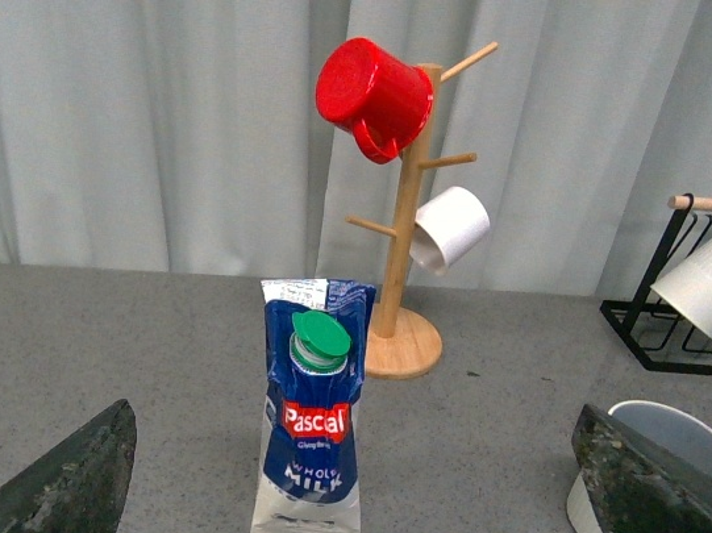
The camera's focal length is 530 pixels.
Q: Would pushing the red mug @ (377, 98) toward the gripper mean moving it rightward in the camera's view?
A. no
B. yes
A: A
Q: Rotating the picture 90 degrees counterclockwise, which would sit farther left, the cup @ (453, 223) or the red mug @ (377, 98)?
A. the red mug
B. the cup
A: A
